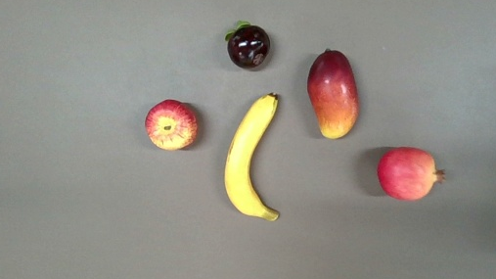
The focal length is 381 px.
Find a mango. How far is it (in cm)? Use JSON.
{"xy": [334, 93], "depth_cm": 51.3}
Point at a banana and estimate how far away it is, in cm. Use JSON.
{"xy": [249, 156], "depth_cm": 56.3}
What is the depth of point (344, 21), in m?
0.553
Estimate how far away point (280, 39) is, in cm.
56.4
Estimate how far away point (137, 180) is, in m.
0.608
